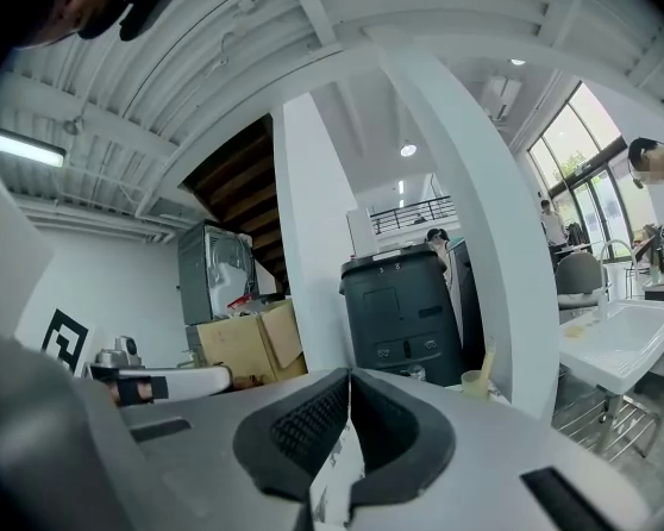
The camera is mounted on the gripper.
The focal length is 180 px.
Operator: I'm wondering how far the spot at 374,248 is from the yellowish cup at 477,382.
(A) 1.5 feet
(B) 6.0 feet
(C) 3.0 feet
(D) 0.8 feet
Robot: B
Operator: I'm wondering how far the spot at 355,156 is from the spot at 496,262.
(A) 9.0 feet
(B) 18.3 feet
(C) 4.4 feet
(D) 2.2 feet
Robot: B
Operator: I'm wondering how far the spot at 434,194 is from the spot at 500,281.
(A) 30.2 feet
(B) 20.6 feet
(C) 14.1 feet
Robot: B
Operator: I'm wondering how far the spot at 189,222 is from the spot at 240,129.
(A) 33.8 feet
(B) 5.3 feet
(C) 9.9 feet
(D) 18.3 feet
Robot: B
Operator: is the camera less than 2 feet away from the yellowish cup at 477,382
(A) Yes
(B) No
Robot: A
